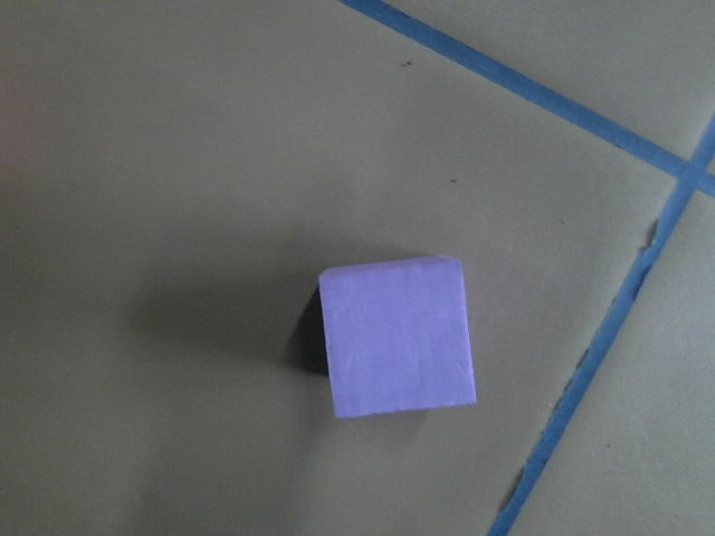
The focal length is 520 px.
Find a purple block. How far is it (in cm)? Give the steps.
Position in the image: (393, 315)
Edges: (389, 263), (405, 409)
Span in the image = sqrt((405 - 389)^2 + (409 - 263)^2) = 147 px
Actual span ≈ 6.1 cm
Depth = focal length * actual span / span in the image = 520 * 6.1 / 147 = 21.6 cm
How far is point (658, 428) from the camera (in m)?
0.276
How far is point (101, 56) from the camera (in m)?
0.270
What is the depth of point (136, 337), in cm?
27.7
